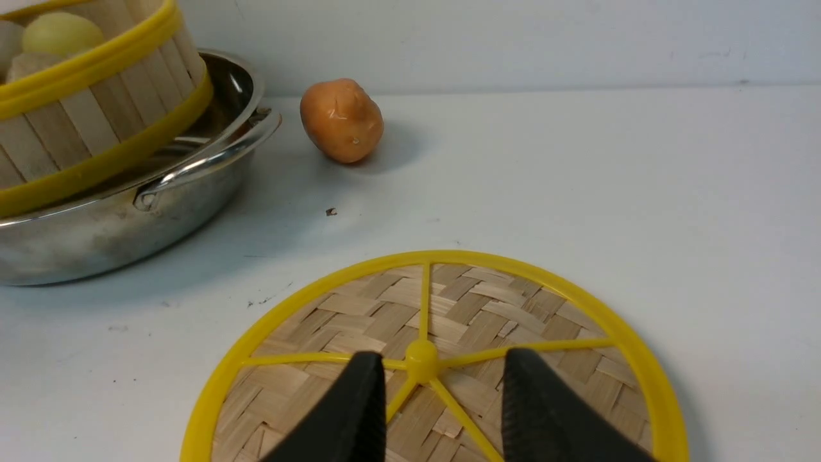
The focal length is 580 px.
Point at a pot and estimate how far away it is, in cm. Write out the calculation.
Pixel: (72, 241)
Edge pixels: (27, 285), (263, 86)
Size in the image = sqrt((263 - 27)**2 + (285 - 86)**2) = 309 px
Actual size ~ 20.0 cm
Depth = focal length * actual size / size in the image = 580 * 20.0 / 309 = 37.5 cm
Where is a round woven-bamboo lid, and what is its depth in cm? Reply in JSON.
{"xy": [477, 302], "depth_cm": 32.3}
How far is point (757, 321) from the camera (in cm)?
30.2
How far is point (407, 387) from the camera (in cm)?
27.4
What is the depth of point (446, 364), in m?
0.285
